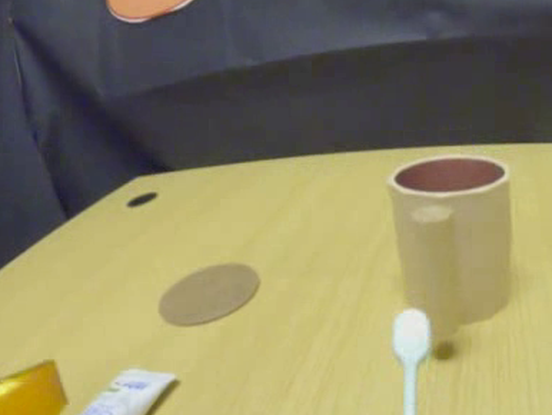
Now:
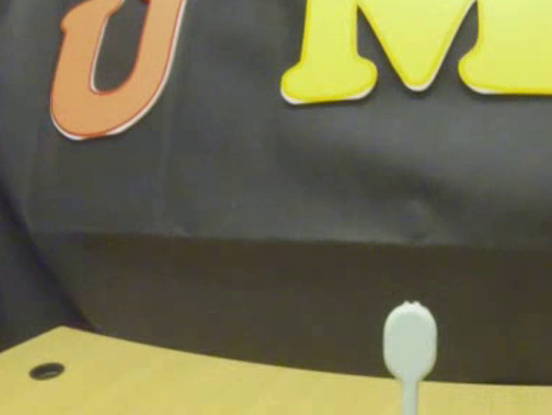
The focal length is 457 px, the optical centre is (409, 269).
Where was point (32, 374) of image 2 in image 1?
[128, 204]
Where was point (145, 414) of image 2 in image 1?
[247, 192]
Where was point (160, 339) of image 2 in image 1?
[237, 157]
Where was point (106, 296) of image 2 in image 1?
[181, 135]
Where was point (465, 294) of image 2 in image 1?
[475, 71]
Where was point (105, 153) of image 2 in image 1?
[171, 24]
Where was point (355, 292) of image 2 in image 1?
[392, 80]
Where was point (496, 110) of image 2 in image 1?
out of view
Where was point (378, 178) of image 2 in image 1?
[403, 4]
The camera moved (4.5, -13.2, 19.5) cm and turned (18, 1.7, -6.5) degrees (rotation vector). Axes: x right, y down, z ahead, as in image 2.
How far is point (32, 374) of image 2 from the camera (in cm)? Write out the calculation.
In image 1: (128, 204)
Lens distortion: too large to triangulate
Depth by eye ≈ 44.9 cm
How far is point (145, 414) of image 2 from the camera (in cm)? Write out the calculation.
In image 1: (247, 192)
Lens distortion: too large to triangulate
Depth by eye ≈ 40.7 cm
